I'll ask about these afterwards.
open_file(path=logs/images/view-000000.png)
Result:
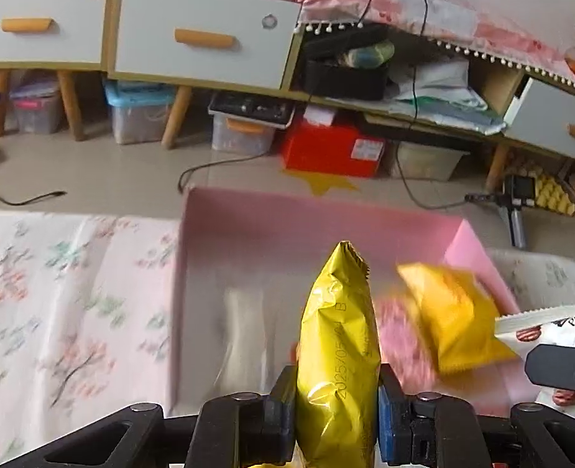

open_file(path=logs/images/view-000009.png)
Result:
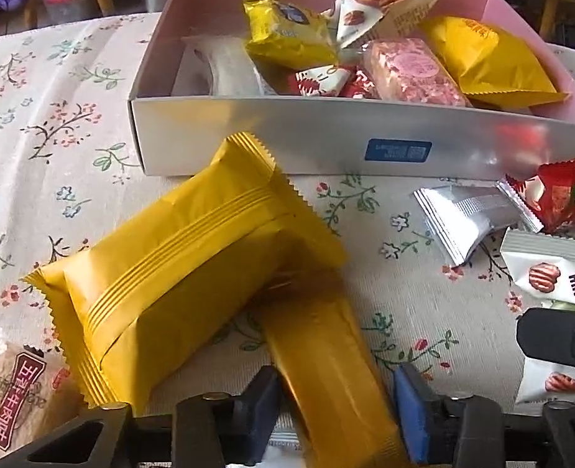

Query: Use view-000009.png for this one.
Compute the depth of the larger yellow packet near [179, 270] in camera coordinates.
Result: 14.6 centimeters
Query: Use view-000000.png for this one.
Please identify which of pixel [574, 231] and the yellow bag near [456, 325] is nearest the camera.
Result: the yellow bag near [456, 325]
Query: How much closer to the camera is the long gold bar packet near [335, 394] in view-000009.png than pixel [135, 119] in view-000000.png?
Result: 88.2 centimeters
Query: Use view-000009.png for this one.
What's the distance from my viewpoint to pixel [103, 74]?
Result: 29.0 centimeters
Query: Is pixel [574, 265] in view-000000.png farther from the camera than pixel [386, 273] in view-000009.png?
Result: yes
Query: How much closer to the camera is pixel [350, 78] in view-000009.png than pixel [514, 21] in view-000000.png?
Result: 90.3 centimeters
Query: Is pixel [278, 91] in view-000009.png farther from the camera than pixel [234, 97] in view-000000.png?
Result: no
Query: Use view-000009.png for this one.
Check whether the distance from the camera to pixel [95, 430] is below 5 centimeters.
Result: no
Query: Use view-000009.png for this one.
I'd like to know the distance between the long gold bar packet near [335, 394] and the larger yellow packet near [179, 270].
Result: 6.3 centimeters
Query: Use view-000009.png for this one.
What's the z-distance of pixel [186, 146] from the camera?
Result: 21.0 centimeters
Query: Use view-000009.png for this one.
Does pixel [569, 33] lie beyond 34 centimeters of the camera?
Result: yes
